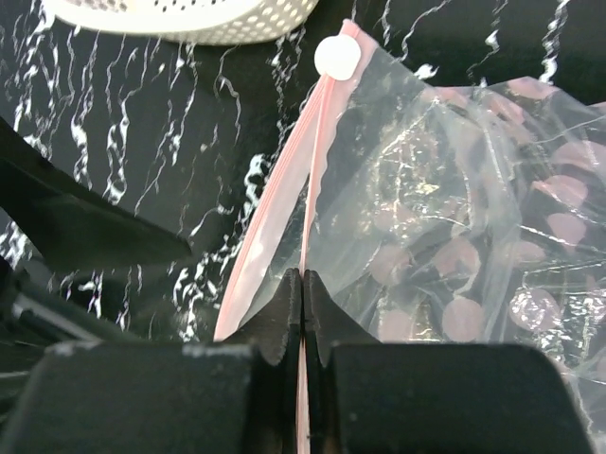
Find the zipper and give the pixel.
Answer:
[269, 193]

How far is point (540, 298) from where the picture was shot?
0.242 meters

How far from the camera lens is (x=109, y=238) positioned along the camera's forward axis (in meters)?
0.194

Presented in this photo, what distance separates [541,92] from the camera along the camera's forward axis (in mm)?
238

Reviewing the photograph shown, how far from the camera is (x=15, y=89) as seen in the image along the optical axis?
1.367 ft

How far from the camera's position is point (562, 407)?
0.102 feet

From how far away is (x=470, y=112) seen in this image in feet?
0.830

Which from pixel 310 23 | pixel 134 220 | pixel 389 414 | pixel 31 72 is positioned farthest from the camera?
pixel 31 72

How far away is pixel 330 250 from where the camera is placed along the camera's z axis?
29.1 cm

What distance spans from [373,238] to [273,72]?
15.9cm

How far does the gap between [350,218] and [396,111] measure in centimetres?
8.6

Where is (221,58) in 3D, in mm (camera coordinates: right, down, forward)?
(-74, -151, 321)

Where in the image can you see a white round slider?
[336,57]

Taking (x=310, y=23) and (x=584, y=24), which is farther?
(x=310, y=23)

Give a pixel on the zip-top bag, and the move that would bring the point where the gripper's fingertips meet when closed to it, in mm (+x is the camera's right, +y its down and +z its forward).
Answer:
(454, 181), offset (105, -54, 109)

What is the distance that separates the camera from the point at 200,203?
33.4 centimetres

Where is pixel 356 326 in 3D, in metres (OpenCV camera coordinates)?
(0.012, 0.023, 0.091)

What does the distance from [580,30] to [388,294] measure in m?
0.210

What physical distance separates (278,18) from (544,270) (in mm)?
249

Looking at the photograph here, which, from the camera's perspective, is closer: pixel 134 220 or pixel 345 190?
pixel 134 220
